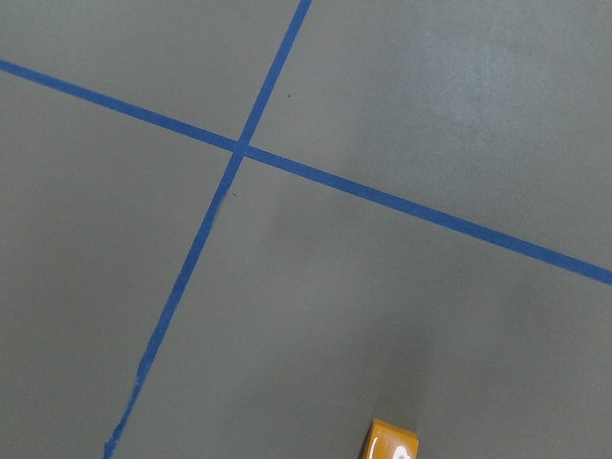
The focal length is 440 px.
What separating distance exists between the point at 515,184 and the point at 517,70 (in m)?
0.095

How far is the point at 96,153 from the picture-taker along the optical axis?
389 mm

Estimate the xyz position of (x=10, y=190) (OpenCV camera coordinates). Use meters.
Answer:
(-0.264, -0.033, 0.393)

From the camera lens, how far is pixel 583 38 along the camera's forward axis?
0.354 metres

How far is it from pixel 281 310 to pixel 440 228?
13.8 cm

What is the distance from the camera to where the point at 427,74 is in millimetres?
365

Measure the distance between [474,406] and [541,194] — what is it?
0.543 feet

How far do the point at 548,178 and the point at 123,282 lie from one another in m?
0.347

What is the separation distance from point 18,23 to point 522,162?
1.562 ft

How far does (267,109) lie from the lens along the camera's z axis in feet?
1.235

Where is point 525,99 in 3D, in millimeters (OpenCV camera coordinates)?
(173, -102, 351)

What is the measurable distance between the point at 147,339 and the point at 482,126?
12.46 inches

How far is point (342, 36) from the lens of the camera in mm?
380

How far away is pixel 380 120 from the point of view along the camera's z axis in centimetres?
36.2

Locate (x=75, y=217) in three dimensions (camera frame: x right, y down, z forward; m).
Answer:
(-0.200, -0.009, 0.381)

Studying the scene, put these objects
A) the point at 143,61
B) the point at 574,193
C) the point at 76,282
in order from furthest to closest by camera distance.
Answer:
the point at 143,61 > the point at 76,282 > the point at 574,193

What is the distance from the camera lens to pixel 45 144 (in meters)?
0.397

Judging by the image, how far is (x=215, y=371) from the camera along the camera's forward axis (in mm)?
343

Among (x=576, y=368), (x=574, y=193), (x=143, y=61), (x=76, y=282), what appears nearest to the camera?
(x=576, y=368)

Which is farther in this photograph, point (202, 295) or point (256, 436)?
point (202, 295)

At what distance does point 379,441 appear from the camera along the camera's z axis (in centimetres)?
29.7

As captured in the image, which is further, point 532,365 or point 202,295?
point 202,295
